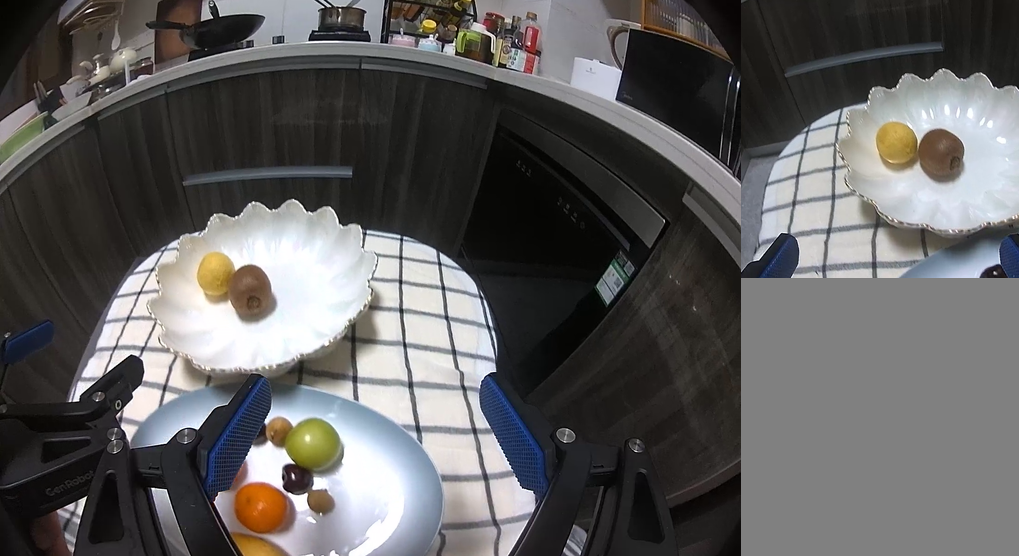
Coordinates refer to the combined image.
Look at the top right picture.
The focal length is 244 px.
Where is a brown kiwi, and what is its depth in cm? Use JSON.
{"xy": [940, 154], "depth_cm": 29.9}
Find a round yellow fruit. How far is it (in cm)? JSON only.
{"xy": [896, 142], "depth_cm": 31.8}
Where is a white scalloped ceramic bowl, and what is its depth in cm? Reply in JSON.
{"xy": [1000, 175], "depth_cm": 31.8}
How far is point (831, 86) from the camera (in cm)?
87.9
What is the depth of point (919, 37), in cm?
75.9
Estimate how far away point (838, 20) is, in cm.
68.6
